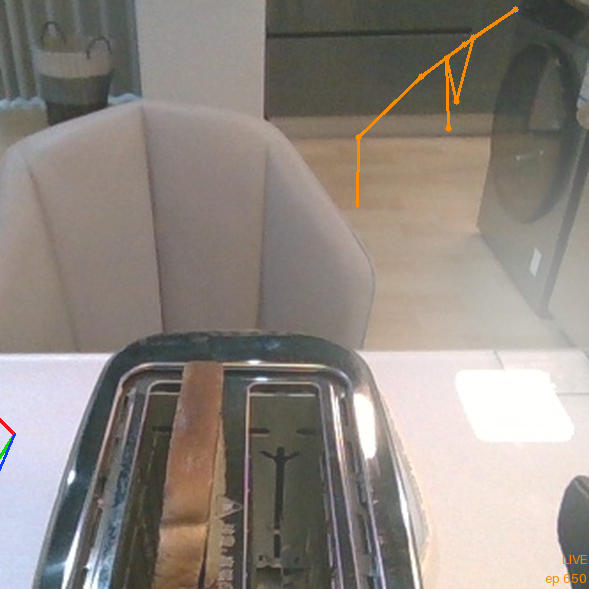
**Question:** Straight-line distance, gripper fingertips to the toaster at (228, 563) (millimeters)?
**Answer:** 184 millimetres

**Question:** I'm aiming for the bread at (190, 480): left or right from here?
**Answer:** left

